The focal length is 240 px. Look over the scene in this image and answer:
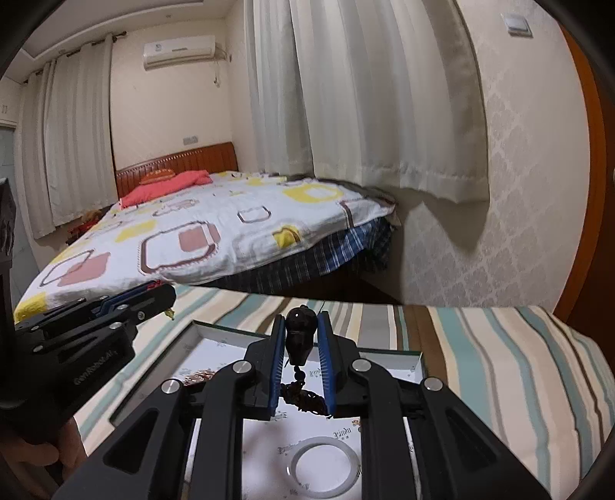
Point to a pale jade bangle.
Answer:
(324,467)

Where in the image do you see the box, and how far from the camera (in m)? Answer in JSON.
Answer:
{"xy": [215, 358], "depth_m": 0.306}

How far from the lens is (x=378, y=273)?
109.3 centimetres

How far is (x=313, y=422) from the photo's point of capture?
8.41 inches

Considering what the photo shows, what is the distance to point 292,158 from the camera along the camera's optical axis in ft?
3.934

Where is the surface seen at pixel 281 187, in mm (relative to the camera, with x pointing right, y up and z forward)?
(-92, 383, 1130)

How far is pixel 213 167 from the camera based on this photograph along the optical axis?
7.740 feet

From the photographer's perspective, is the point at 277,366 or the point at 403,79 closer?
the point at 277,366

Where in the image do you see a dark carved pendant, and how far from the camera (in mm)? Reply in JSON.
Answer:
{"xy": [301, 327], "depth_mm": 113}

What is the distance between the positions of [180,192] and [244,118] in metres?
1.016

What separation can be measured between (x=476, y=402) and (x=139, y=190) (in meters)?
2.420

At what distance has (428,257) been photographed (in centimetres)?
81.1

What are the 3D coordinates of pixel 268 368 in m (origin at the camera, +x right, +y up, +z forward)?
(-0.011, -0.037, 0.078)

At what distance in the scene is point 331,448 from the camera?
18.2 cm

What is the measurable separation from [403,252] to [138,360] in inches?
37.93

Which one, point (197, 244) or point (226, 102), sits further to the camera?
point (226, 102)

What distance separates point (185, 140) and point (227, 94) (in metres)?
0.756

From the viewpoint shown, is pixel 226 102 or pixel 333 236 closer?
pixel 333 236

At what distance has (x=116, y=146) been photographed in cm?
170.8

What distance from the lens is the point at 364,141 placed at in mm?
739
